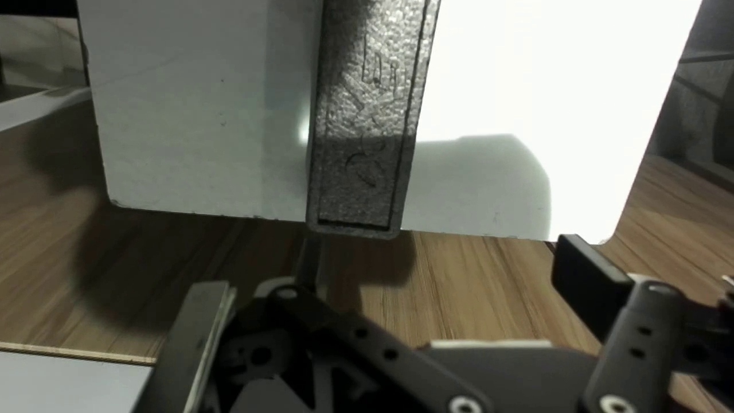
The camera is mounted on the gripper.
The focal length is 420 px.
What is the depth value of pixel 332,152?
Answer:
214 mm
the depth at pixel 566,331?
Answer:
444 mm
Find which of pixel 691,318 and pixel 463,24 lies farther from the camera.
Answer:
pixel 463,24
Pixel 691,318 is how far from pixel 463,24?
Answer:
156 mm
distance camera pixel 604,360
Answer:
81 mm
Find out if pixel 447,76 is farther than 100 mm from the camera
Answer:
yep
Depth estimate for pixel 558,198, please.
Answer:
235 mm
